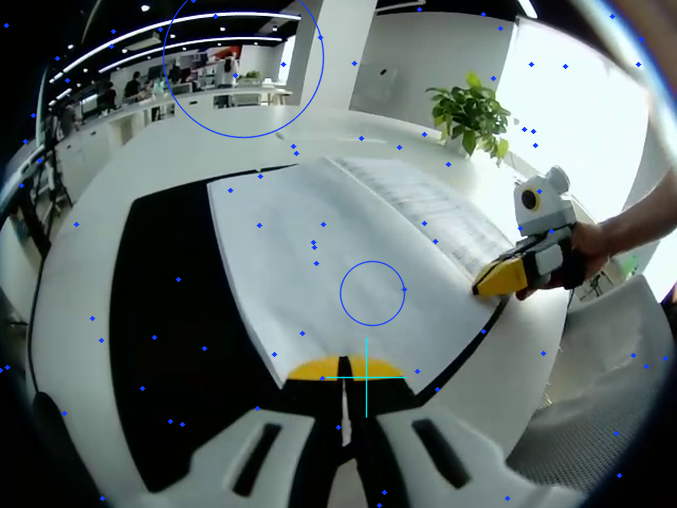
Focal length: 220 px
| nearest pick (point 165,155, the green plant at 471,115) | point 165,155 |
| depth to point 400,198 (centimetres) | 27.1 |
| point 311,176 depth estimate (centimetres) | 27.8 |
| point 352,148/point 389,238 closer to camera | point 389,238 |
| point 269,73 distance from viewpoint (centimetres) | 463.2 |
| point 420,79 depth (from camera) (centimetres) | 213.2 |
